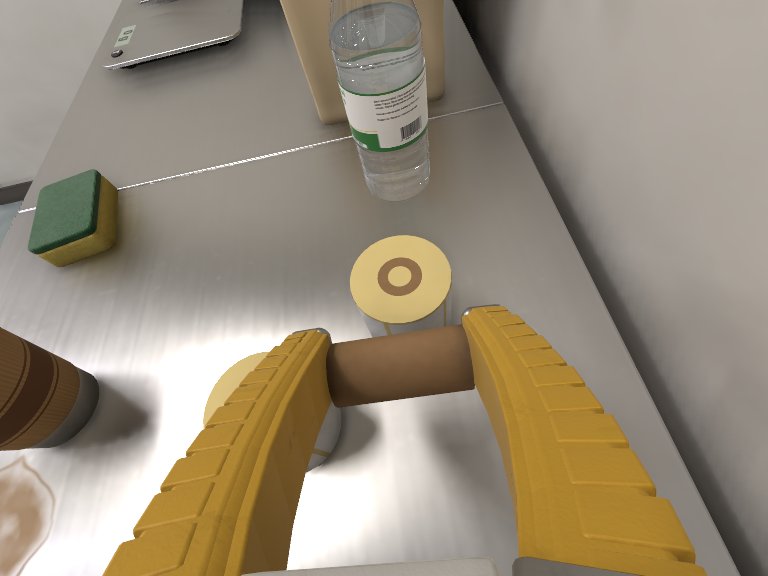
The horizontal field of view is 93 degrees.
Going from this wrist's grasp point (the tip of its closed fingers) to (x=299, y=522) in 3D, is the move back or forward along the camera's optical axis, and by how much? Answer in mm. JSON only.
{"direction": "forward", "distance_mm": 64}

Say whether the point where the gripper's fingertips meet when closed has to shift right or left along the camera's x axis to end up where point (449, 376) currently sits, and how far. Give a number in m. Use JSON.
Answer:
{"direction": "right", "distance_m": 0.021}

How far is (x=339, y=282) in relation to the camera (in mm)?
312

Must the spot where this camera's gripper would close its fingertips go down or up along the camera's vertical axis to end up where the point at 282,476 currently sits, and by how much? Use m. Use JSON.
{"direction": "down", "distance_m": 0.022}

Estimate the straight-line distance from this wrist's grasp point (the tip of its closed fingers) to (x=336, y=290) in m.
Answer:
0.153

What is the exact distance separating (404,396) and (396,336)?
0.026 metres

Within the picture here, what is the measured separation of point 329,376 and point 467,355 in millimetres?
58

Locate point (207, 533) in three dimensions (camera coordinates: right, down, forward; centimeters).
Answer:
(-3.3, 4.5, 6.7)

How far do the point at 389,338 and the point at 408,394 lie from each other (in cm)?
2.5

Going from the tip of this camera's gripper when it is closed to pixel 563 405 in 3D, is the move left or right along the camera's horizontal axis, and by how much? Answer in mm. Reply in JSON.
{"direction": "right", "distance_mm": 35}

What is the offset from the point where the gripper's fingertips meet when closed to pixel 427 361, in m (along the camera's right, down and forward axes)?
(0.012, 0.002, -0.016)

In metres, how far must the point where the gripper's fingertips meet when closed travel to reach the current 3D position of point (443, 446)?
0.110

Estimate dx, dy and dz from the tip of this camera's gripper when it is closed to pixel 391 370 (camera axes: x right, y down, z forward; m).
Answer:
(-0.003, 0.006, -0.015)

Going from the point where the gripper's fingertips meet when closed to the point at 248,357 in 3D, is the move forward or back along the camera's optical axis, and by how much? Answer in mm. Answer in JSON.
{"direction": "forward", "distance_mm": 56}

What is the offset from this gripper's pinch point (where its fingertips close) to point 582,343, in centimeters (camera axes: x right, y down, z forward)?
(13.4, 1.1, 9.0)

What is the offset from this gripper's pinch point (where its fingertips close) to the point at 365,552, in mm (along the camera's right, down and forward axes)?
(-18, 130, 51)

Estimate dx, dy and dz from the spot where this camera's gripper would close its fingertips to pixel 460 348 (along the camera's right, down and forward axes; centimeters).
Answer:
(2.5, -0.3, -1.6)

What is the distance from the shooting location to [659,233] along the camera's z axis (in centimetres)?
21.9

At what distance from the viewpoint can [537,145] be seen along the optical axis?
364 mm

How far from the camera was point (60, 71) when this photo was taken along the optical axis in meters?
1.422
